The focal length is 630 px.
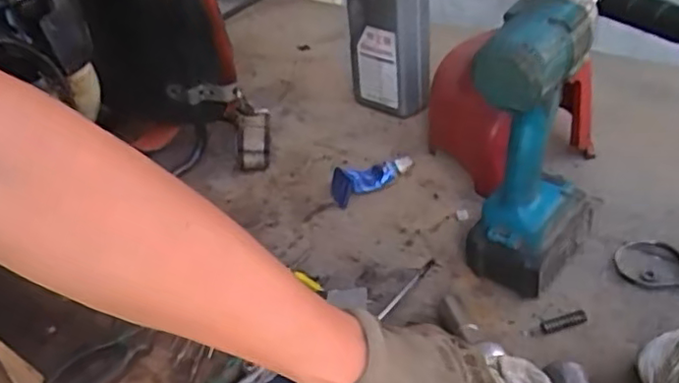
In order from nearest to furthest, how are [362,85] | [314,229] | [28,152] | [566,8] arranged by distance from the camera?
1. [28,152]
2. [566,8]
3. [314,229]
4. [362,85]

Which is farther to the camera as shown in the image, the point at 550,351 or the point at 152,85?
the point at 152,85

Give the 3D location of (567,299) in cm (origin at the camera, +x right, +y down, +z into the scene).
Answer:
(20.4, 9.8, 55.5)

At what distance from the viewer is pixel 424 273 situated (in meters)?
0.61

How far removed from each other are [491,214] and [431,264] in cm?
8.9

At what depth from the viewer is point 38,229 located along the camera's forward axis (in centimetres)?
30.5

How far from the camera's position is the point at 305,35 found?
3.563ft

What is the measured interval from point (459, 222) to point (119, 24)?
49.2 centimetres

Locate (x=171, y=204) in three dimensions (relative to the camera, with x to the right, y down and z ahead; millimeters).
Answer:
(-88, 7, 333)

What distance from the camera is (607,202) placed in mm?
647

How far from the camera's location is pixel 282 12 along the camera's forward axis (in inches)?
46.47

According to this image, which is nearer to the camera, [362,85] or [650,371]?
[650,371]

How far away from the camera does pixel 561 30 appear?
44.1 centimetres

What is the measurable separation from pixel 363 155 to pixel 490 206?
23.8 centimetres

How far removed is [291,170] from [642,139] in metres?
0.42

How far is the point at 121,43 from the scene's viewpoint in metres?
0.83

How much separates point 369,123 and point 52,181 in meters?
0.57

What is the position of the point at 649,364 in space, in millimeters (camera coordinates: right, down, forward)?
(227, 127, 451)

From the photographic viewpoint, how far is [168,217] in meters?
0.33

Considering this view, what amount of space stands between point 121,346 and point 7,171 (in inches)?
12.50

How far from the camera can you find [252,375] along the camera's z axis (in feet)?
1.72

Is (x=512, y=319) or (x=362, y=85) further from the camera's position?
(x=362, y=85)

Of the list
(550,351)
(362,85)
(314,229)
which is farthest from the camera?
(362,85)
